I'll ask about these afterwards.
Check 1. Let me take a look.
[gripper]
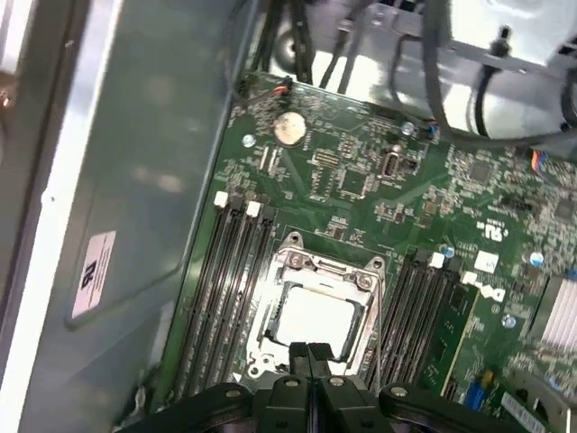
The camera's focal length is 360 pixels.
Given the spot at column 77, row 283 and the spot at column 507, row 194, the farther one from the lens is the spot at column 507, row 194.
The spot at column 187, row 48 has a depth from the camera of fourteen centimetres.
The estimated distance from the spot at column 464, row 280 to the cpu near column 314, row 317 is nine centimetres.
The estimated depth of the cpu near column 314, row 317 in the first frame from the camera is twenty-three centimetres.
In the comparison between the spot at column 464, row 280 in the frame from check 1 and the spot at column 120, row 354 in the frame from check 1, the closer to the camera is the spot at column 120, row 354 in the frame from check 1.
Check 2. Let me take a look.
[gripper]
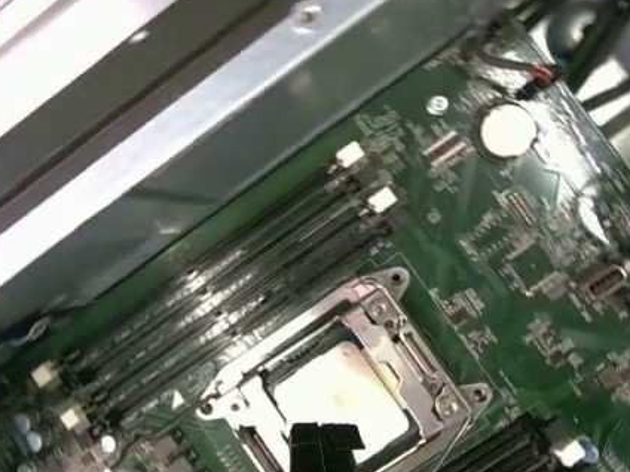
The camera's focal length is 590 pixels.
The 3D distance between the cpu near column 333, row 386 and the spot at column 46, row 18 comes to twenty-one centimetres.
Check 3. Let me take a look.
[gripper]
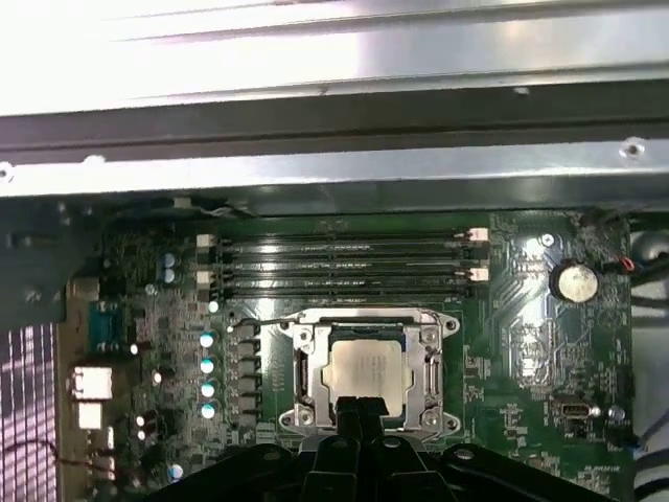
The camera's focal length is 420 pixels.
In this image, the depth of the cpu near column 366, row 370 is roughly twenty-three centimetres.
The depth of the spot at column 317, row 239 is twenty-four centimetres.
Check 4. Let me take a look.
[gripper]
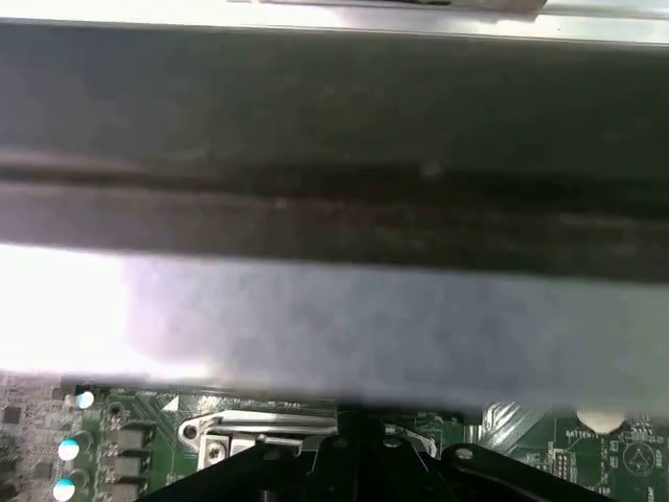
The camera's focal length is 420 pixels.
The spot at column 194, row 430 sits seventeen centimetres from the camera.
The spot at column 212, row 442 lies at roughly sixteen centimetres from the camera.
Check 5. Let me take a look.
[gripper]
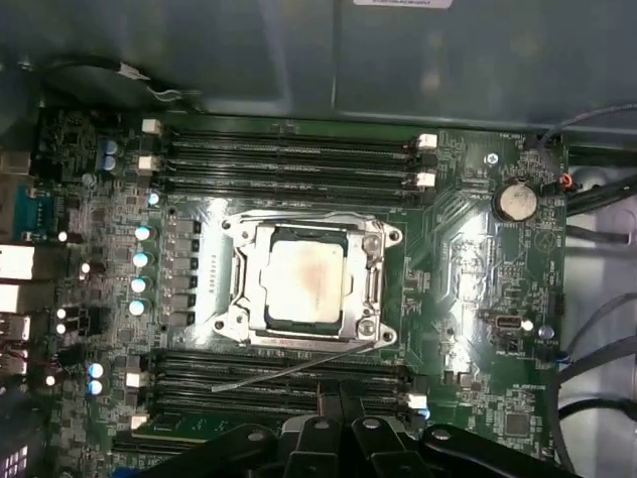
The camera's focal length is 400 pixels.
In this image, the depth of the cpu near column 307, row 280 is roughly twenty-two centimetres.
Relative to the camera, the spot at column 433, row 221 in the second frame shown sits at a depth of twenty-four centimetres.
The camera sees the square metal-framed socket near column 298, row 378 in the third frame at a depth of twenty-four centimetres.
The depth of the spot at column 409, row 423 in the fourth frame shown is seventeen centimetres.
